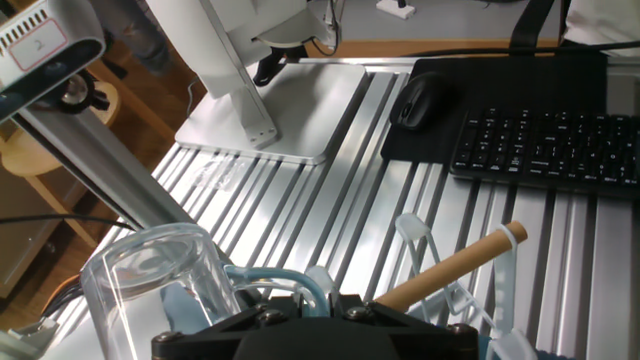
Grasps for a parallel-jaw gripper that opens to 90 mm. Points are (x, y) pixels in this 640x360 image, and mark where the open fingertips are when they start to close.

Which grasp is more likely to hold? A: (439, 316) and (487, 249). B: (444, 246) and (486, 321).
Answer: B

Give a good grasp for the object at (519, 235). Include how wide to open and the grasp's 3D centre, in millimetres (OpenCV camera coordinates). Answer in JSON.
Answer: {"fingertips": [[427, 262], [479, 316]], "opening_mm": 49, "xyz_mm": [86, 74, 301]}

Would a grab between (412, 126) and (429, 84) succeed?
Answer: No

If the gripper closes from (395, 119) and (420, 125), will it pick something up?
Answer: No

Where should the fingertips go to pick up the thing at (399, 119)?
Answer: [[385, 113], [450, 107]]

